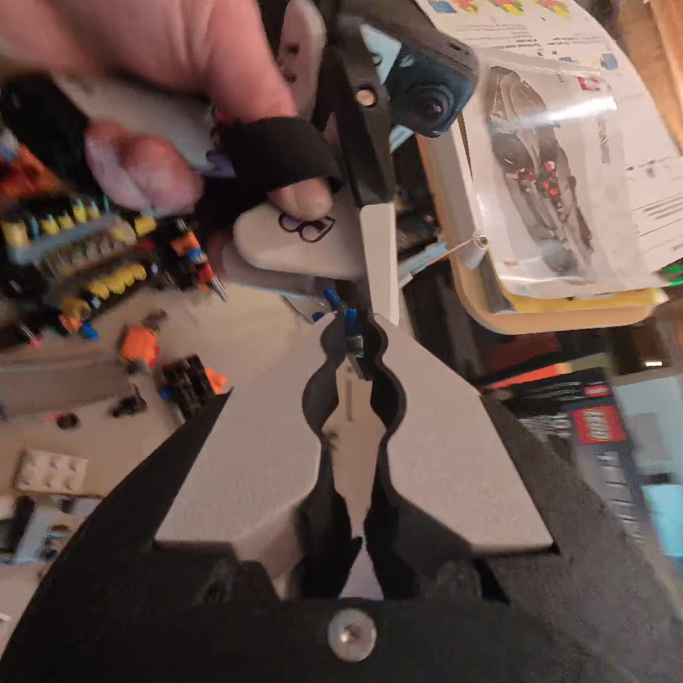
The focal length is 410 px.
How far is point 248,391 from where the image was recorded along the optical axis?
0.306 ft

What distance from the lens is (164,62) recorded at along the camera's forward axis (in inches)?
5.34

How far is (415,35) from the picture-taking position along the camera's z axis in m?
0.197

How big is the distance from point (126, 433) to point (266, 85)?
177 mm

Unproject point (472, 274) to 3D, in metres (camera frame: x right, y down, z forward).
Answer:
(0.118, -0.059, 0.359)

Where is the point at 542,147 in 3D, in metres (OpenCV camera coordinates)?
(0.197, -0.187, 0.392)

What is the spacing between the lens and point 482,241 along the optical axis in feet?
1.144

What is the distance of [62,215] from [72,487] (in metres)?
0.119

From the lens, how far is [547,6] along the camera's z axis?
51.9 centimetres

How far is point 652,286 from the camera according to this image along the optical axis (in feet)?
1.213

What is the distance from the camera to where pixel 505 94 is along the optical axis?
0.392 m

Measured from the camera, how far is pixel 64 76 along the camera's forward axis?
5.51 inches

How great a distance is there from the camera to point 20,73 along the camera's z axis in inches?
5.36

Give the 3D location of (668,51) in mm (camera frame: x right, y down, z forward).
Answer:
(3985, -3501, 4874)

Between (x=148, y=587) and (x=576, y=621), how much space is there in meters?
0.059
